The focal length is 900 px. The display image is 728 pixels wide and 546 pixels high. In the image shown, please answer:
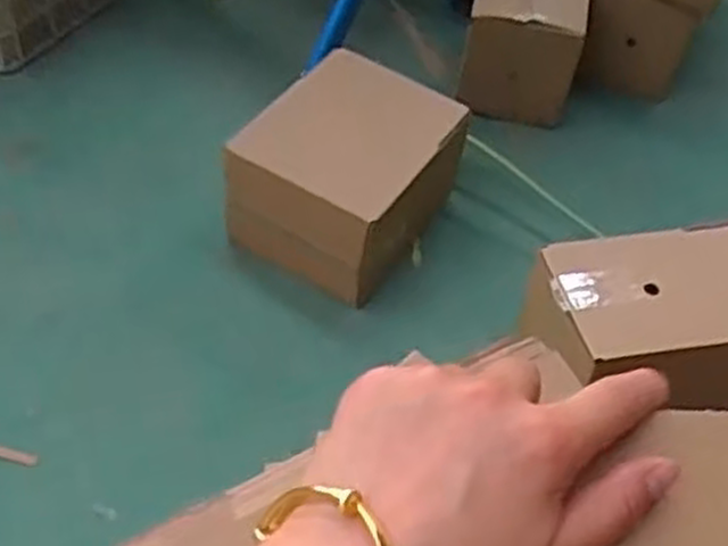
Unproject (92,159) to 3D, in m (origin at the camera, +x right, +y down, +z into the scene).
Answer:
(-0.372, -0.155, 1.225)

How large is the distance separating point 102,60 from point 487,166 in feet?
1.966

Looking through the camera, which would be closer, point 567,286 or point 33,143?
point 567,286

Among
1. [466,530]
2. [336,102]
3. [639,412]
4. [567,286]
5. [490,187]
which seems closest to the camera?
[466,530]

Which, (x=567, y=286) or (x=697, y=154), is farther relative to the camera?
(x=697, y=154)

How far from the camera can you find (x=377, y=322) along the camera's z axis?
1.070 meters

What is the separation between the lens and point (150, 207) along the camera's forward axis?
117.7 centimetres

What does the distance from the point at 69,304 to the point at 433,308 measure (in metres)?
0.440

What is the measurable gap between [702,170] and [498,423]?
44.92 inches

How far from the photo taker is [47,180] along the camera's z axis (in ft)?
3.950

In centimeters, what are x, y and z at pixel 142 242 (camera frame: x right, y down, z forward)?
(-28.2, -3.8, 114.1)

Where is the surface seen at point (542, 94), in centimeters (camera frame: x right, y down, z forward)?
(25.2, -25.2, 127.5)

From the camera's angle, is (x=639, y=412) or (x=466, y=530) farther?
(x=639, y=412)

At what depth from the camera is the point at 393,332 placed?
106.5 cm

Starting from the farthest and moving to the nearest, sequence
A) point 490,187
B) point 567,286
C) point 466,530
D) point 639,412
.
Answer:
point 490,187, point 567,286, point 639,412, point 466,530

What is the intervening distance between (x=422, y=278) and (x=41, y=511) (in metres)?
0.519

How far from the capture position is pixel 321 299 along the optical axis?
3.550 ft

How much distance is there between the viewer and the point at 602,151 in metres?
1.347

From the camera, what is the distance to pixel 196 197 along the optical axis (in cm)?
117.9

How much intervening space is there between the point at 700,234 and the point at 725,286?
0.234ft

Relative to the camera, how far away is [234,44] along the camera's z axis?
132.2 cm

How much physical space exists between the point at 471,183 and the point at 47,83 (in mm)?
644

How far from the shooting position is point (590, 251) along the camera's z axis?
2.954 ft
